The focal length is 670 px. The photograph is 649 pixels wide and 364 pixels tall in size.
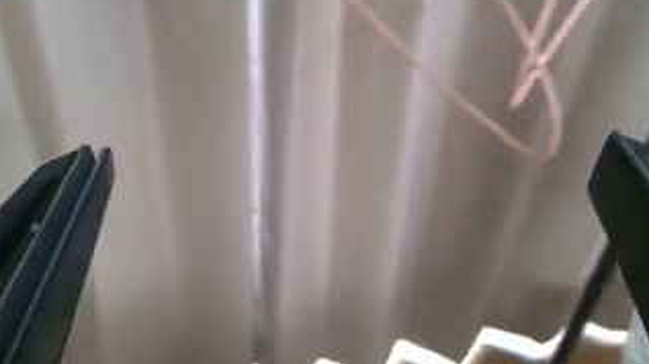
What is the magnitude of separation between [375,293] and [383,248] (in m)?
0.12

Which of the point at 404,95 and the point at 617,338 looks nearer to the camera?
the point at 404,95

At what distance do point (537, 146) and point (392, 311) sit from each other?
0.42 metres

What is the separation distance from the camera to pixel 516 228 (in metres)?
1.14

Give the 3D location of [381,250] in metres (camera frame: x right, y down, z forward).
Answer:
(0.095, 0.115, 1.127)

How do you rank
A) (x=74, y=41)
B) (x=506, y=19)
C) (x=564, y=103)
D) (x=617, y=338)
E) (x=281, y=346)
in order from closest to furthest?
(x=74, y=41), (x=506, y=19), (x=564, y=103), (x=281, y=346), (x=617, y=338)

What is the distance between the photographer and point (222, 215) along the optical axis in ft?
3.27

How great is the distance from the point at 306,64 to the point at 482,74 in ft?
0.87

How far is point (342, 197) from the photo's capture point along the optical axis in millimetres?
1062

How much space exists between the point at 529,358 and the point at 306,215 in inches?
29.31

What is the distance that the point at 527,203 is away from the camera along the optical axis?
1.11 m

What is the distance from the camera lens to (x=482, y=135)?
1033 mm

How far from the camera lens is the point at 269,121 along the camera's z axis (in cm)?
89.5

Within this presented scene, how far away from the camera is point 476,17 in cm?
89.1

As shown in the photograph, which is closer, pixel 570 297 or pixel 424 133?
pixel 424 133

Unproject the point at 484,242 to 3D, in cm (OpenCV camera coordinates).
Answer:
(27.6, 10.5, 117.3)

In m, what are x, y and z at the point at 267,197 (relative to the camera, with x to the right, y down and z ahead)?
(-0.085, 0.022, 0.978)

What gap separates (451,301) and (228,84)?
0.69m

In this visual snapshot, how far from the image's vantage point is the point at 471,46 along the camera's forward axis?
92.3 cm

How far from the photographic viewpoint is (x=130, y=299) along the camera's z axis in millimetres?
1078

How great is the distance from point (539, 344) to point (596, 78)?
2.263ft

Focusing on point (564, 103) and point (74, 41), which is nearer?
point (74, 41)

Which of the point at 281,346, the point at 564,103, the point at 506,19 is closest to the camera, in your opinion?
the point at 506,19
